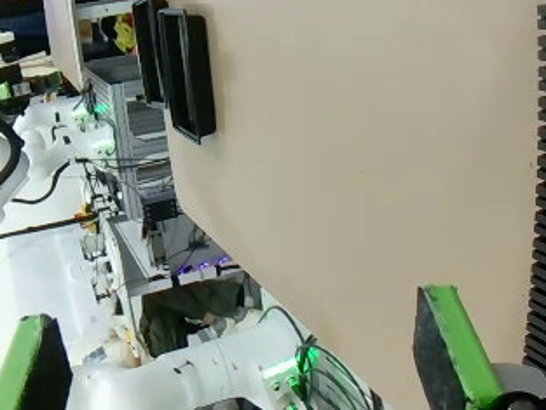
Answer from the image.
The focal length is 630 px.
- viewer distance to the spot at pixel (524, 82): 0.339 m.
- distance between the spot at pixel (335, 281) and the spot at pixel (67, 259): 2.395 m.
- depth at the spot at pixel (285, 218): 0.719 m.
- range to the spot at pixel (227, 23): 0.743 m.
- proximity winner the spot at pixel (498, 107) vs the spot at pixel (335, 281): The spot at pixel (498, 107).
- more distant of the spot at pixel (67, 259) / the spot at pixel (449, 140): The spot at pixel (67, 259).
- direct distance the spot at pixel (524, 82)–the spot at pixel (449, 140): 0.086 m.
